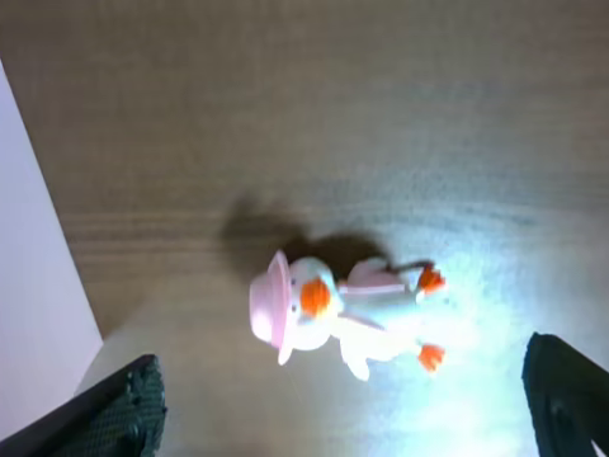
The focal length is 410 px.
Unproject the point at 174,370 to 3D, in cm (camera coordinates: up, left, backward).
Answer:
(-10.4, 9.5, -30.5)

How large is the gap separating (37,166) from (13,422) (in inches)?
5.20

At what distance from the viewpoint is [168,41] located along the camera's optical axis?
0.21 metres

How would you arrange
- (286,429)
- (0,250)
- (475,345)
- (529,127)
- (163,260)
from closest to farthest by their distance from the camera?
(0,250) → (529,127) → (163,260) → (475,345) → (286,429)

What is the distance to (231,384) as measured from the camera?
314mm

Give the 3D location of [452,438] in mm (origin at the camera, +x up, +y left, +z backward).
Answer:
(-186, -131, -356)

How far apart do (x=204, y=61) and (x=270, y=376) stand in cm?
22.3

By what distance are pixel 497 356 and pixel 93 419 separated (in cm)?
31.7

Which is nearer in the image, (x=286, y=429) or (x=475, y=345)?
(x=475, y=345)

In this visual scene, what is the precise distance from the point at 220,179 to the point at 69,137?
84 mm

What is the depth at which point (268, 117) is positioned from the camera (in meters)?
0.23

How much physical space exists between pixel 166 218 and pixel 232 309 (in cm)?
7.6

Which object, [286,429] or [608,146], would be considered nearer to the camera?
[608,146]

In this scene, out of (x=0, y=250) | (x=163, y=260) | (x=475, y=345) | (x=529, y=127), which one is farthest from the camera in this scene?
(x=475, y=345)

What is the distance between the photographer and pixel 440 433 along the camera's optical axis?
353mm

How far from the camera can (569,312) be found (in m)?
0.30

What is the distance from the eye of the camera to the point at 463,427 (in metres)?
0.35

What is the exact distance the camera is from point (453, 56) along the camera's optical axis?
22.0cm

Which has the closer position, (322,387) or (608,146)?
(608,146)

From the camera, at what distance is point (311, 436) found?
0.34 metres

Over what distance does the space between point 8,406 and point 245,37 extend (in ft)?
0.71

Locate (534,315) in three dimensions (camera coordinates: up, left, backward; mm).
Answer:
(-66, -174, -301)

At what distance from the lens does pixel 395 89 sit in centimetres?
22.7
